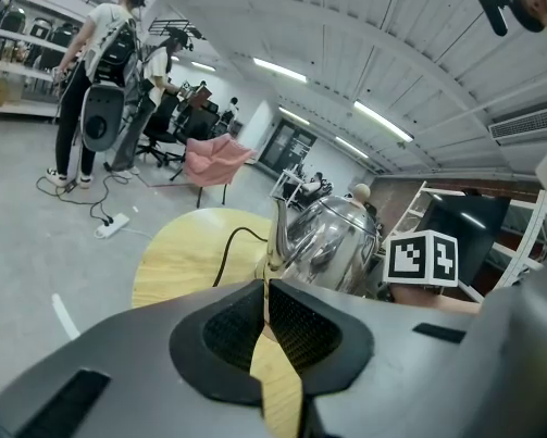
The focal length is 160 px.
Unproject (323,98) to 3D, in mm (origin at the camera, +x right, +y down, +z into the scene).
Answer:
(1323, -3044, 3449)

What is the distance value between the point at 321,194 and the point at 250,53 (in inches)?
180.17

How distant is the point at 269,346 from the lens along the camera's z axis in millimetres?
208

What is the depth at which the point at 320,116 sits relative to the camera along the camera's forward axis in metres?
4.624

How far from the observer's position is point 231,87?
3.976m

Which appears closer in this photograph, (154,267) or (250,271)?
(154,267)

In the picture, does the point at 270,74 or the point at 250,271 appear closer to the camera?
the point at 250,271

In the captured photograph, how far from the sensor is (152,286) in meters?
0.179

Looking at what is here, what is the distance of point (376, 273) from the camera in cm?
21.7

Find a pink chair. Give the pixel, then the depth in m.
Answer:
[215,160], 1.644 m

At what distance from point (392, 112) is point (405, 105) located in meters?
0.442

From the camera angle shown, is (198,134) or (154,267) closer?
(154,267)

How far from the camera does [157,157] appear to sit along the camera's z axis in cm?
199.1

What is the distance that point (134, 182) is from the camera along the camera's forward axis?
4.510 ft

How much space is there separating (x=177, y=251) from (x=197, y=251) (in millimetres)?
36

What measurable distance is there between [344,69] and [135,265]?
148.29 inches

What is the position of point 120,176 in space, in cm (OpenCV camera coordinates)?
(-159.9, -39.9, 127.9)

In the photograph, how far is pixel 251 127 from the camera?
444.7cm
